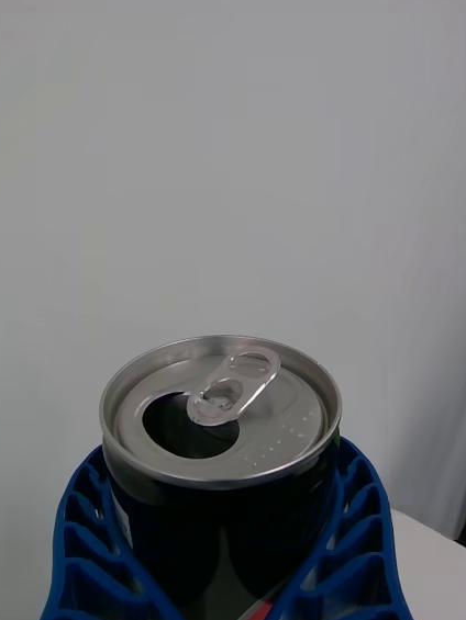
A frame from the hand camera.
Find the distance between the spot at (x=68, y=386) and the camera.
Answer: Maybe 22.2 cm.
Give me the range from the camera to the spot at (x=217, y=307).
Answer: It's 29.0 cm away.
Which one is closer up, the spot at (x=367, y=280) or the spot at (x=335, y=165)?
Answer: The spot at (x=335, y=165) is closer.
